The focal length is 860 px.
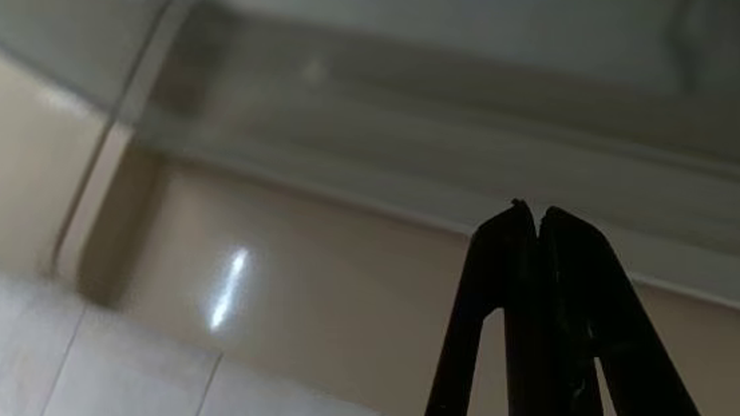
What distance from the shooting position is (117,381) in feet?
4.910

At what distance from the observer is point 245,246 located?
44.0 cm

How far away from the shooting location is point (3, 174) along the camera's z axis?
53.3 cm

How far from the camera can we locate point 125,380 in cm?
149.4

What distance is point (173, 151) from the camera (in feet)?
1.573

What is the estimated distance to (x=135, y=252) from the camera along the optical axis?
1.551 feet

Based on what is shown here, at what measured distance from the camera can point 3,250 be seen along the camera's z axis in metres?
0.509

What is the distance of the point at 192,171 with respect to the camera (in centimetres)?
47.2
